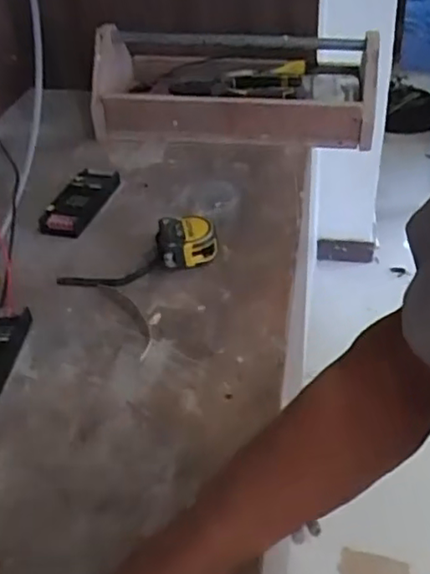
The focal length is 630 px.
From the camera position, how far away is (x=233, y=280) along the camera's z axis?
2.431ft

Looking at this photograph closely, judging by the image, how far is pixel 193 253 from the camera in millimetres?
737

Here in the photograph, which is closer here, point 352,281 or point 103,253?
point 103,253

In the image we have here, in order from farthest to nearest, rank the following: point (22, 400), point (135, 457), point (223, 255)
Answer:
point (223, 255) > point (22, 400) > point (135, 457)

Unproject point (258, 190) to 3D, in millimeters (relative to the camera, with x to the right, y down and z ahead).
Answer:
(62, -135, 880)

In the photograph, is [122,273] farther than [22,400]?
Yes

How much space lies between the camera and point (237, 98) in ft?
3.135

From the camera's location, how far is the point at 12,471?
1.800ft

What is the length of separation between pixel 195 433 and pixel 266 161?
0.492 meters

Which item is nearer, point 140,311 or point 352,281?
point 140,311

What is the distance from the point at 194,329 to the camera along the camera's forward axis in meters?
0.675

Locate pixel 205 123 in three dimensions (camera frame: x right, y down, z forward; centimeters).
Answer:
(-1.4, -24.9, 96.5)

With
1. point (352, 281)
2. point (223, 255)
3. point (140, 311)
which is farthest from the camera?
point (352, 281)

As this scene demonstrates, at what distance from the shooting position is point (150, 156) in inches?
40.07

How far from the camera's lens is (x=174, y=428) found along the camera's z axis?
0.578 meters

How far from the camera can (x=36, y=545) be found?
50.4 centimetres

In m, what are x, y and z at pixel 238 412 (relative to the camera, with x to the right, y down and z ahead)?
(0.022, 0.117, 0.588)

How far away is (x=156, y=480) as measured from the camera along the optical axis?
21.14 inches

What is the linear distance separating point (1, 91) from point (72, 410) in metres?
0.697

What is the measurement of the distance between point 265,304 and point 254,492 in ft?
1.035

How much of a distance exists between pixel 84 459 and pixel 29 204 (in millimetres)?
471

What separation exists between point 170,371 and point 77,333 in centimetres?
11.9

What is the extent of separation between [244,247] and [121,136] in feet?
1.129
